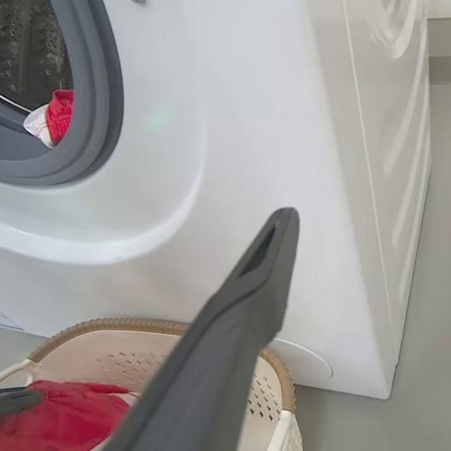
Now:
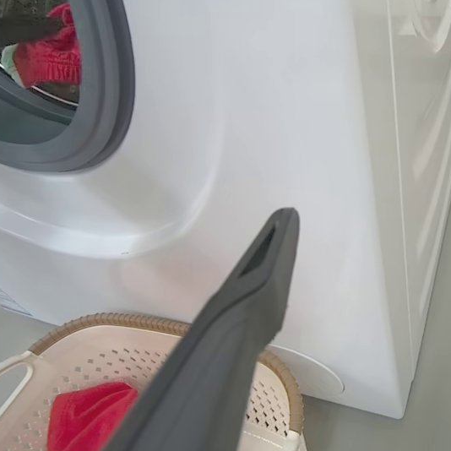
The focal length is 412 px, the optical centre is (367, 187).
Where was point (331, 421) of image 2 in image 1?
[322, 408]
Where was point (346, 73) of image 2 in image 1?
[312, 81]
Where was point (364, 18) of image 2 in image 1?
[324, 33]
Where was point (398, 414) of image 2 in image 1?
[383, 394]
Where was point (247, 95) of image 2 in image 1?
[227, 103]
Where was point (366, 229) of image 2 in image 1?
[339, 217]
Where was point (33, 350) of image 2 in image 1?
[32, 358]
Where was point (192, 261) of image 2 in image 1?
[182, 260]
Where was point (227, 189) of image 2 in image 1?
[213, 190]
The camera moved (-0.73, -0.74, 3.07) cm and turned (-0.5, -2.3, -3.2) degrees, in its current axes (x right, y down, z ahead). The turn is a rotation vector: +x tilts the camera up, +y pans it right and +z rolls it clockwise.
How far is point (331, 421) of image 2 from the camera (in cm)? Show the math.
In image 1: (322, 408)
Lens distortion: small
Without the rotation = (322, 408) rotated by (0.5, 2.3, 3.2) degrees = (327, 400)
Parallax in y = 400 - 421 = -21 px
Pixels from centre = 400 - 187 = 213 px
Depth = (focal length * move down - pixels from centre * move ahead) / parallax = (412 * (-0.74) - 213 * 3.07) / (-21) = (-304.88 - 653.91) / (-21) = -958.79 / (-21) = 45.7 cm
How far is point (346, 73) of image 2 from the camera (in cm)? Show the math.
In image 1: (312, 81)
Lens distortion: small
Without the rotation = (312, 81) rotated by (0.5, 2.3, 3.2) degrees = (335, 75)
Parallax in x = 335 - 346 = -11 px
Pixels from centre = 335 - 367 = -32 px
Depth = (focal length * move right - pixels from centre * move ahead) / parallax = (412 * (-0.73) - (-32) * 3.07) / (-11) = (-300.76 - (-98.24)) / (-11) = -202.52 / (-11) = 18.4 cm
